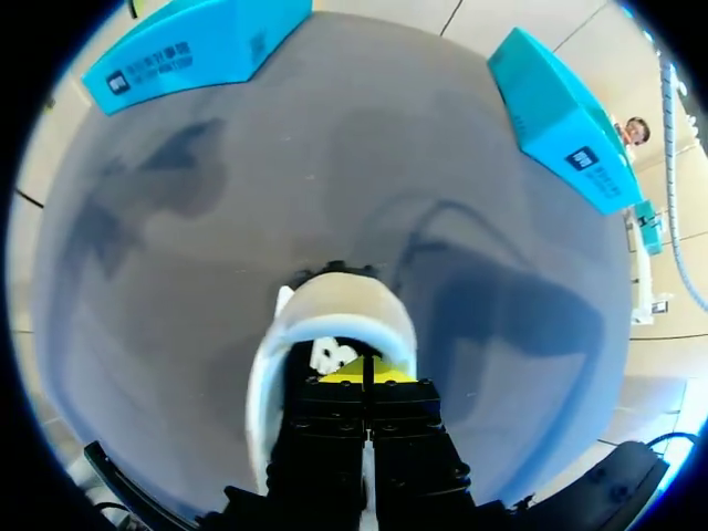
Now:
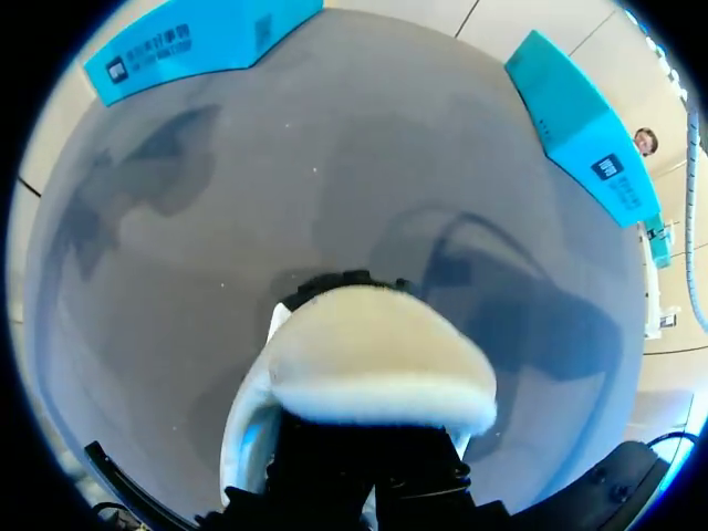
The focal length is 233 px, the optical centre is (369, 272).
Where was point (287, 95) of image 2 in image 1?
[282, 102]
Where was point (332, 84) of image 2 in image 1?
[323, 90]
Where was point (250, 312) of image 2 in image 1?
[261, 292]
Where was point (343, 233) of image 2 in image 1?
[336, 225]
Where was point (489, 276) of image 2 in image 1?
[463, 257]
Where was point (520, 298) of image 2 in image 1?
[494, 277]
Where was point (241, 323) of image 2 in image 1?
[254, 302]
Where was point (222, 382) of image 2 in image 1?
[238, 354]
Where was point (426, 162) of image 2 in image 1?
[407, 160]
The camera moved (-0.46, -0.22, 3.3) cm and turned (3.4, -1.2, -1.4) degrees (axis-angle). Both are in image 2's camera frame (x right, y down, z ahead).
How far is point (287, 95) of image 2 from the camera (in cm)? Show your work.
Same point in image 1: (282, 102)
Lens distortion: too large to triangulate
Depth ≈ 16.5 cm
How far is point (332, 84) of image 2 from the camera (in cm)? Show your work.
Same point in image 1: (323, 90)
Lens distortion: too large to triangulate
Depth ≈ 17.8 cm
